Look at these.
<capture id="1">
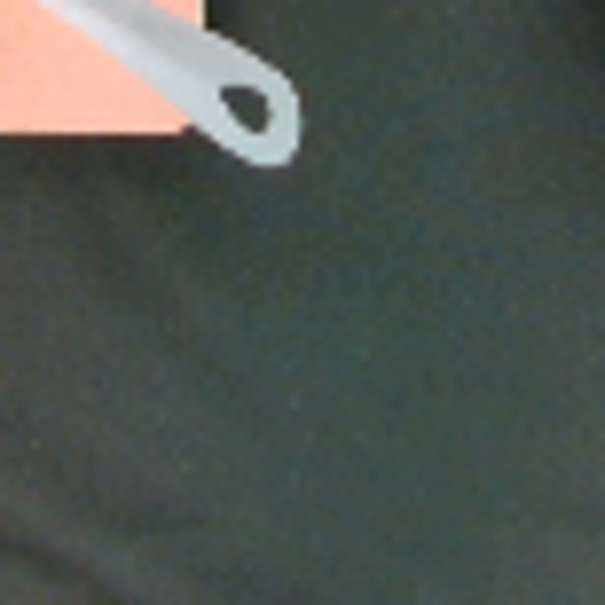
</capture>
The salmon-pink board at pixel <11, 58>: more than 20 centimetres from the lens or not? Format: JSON {"value": true}
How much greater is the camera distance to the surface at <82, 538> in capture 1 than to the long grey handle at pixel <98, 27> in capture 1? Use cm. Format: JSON {"value_cm": 14}
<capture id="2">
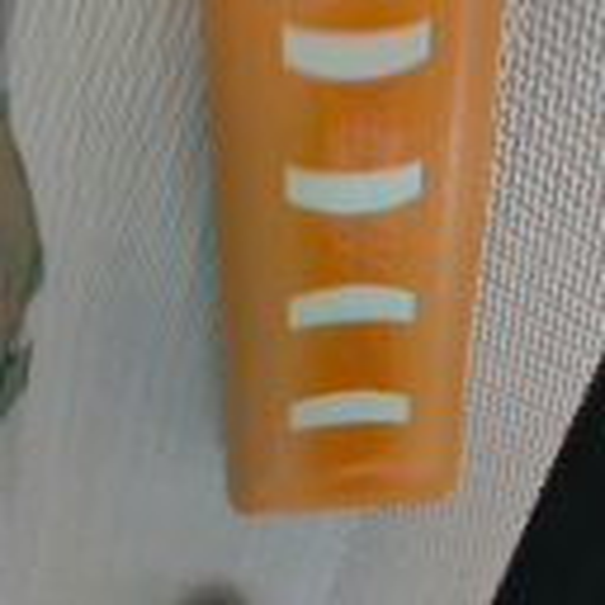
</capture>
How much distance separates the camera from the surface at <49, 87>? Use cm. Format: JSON {"value_cm": 12}
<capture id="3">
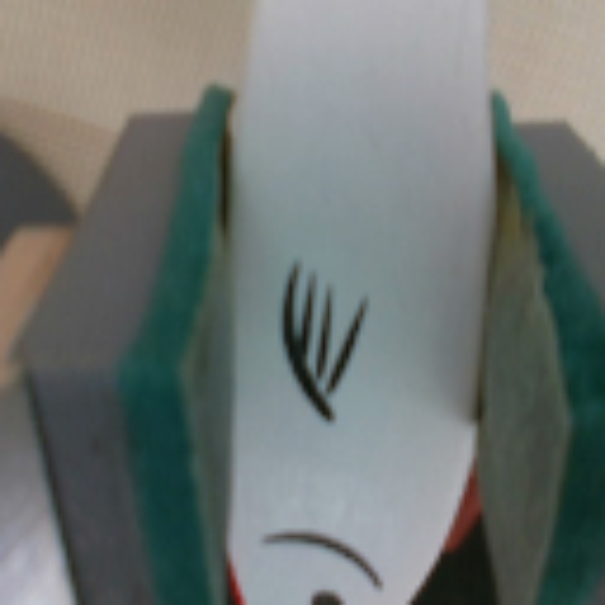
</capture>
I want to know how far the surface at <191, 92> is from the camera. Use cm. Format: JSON {"value_cm": 17}
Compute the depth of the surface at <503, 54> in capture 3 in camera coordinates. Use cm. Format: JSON {"value_cm": 17}
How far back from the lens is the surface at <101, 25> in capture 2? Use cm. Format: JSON {"value_cm": 11}
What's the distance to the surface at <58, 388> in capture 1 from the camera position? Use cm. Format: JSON {"value_cm": 33}
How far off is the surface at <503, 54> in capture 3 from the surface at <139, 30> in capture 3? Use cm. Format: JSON {"value_cm": 11}
